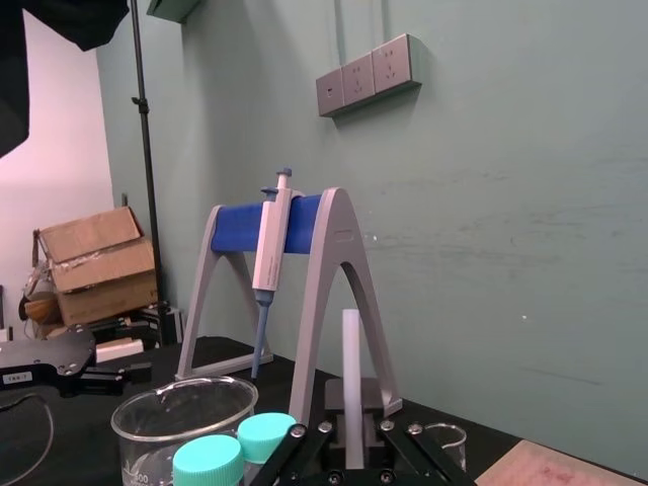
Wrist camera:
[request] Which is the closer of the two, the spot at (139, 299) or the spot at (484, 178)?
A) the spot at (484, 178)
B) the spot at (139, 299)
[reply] A)
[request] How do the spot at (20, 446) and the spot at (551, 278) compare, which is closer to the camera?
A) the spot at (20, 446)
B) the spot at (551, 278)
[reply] A)
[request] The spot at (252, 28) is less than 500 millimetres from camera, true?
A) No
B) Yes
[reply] A)
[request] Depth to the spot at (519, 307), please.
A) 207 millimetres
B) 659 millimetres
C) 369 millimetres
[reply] B)
